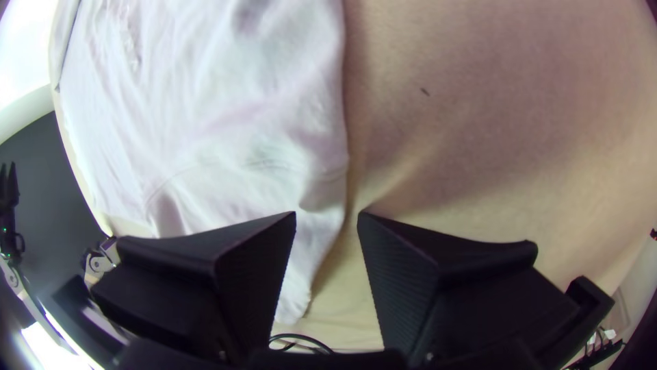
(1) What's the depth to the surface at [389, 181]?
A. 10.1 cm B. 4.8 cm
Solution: A
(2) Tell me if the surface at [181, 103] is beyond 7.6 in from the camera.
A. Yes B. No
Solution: B
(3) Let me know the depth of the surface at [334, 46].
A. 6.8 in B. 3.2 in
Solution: B
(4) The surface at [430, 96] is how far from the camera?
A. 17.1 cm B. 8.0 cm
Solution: B
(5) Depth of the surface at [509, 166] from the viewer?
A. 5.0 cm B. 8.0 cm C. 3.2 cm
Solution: B
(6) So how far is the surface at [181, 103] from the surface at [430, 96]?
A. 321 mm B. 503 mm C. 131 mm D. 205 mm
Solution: C
